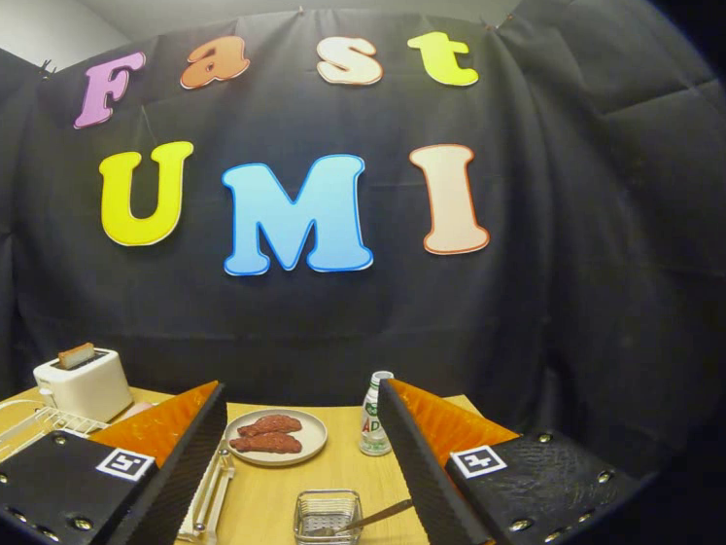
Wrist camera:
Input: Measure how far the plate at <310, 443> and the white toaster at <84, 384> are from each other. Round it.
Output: 18 inches
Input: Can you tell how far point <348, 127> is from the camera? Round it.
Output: 28 inches
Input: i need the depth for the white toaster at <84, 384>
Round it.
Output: 16 inches
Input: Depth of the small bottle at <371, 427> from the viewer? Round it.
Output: 18 inches
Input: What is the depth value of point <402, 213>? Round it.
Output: 28 inches
